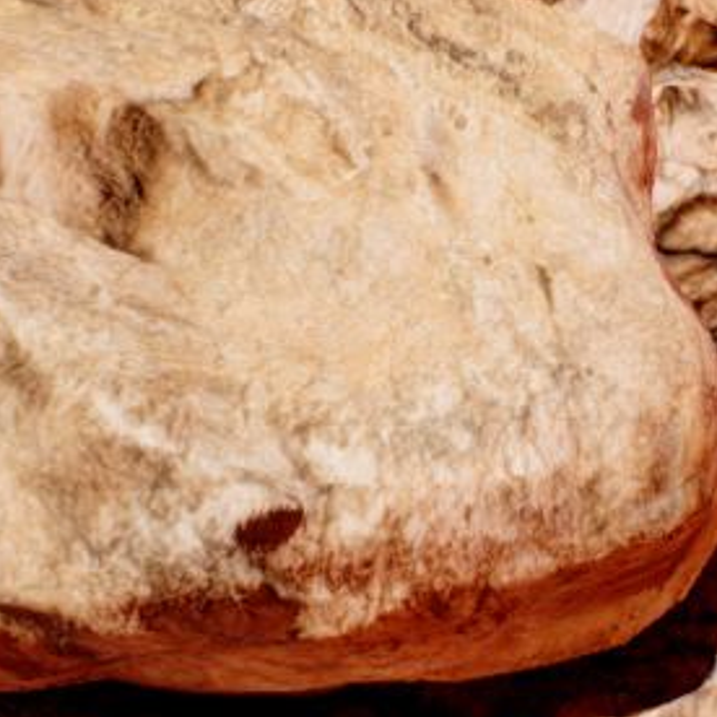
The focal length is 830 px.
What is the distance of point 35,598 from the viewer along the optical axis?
17.8 feet

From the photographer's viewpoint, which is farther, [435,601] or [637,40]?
[637,40]

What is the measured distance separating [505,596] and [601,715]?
3669 mm

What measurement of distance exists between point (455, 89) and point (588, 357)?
4569mm

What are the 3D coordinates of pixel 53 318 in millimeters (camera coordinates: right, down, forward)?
(-1684, -233, 5198)

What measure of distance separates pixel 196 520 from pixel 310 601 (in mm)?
852

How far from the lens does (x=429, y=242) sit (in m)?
6.29

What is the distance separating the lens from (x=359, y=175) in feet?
23.2

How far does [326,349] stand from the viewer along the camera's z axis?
221 inches

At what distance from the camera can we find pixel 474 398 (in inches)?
199

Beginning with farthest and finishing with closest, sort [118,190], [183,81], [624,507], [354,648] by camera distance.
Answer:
[183,81]
[118,190]
[354,648]
[624,507]

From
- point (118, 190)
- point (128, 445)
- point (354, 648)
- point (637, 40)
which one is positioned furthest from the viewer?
point (637, 40)

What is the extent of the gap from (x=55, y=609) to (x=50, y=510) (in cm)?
77

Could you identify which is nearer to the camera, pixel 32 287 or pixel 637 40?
pixel 32 287

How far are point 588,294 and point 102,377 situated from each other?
323 cm

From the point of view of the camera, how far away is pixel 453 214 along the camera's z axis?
6598mm

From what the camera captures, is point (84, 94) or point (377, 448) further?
point (84, 94)

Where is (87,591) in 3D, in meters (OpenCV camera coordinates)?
(-1.49, 1.33, 5.13)

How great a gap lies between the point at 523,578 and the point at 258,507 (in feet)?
5.57

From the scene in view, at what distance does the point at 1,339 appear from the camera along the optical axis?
17.0ft

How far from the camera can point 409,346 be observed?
5501 millimetres

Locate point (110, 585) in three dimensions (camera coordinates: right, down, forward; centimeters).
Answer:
(-133, 127, 499)

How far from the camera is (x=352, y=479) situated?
472 cm
